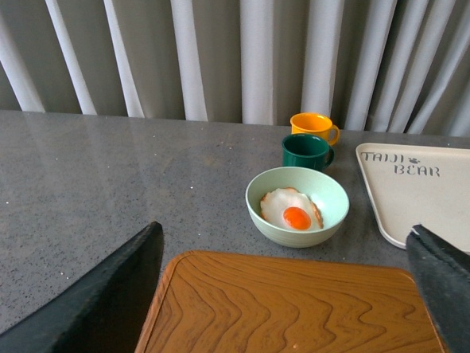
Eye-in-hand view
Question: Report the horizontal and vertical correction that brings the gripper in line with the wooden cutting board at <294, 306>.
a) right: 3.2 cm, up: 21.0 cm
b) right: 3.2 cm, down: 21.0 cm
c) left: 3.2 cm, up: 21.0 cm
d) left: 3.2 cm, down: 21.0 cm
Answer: b)

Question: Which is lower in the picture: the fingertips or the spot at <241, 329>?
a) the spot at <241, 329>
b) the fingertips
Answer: a)

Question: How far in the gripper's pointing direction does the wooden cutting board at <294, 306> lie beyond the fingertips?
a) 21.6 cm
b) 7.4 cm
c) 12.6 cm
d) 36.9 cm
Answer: c)

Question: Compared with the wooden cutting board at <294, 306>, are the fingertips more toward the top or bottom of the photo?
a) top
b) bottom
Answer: a)

